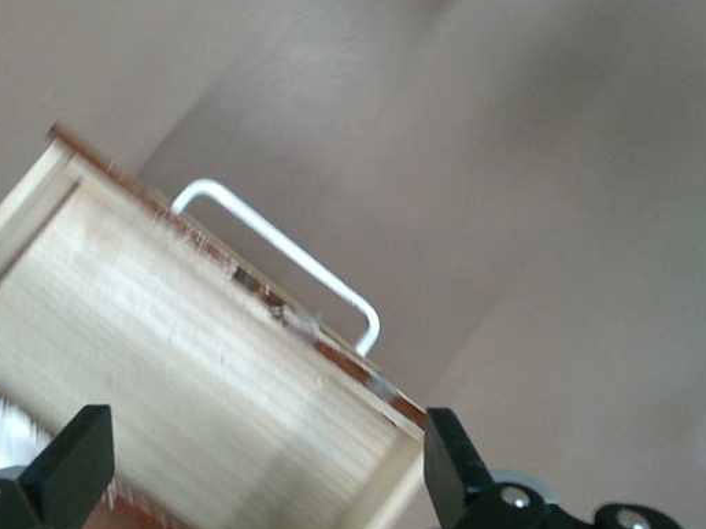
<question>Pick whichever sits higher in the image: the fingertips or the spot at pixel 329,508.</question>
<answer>In the image, the fingertips appear higher than the spot at pixel 329,508.</answer>
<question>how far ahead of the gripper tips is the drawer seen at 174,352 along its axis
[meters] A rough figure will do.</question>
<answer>The drawer seen at 174,352: 0.22 m.</answer>
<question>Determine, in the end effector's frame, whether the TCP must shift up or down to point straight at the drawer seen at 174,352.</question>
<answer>The gripper should go down.</answer>
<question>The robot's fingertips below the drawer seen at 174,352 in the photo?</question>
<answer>Yes.</answer>
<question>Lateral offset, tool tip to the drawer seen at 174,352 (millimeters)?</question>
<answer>Best guess: 82 mm to the left.</answer>
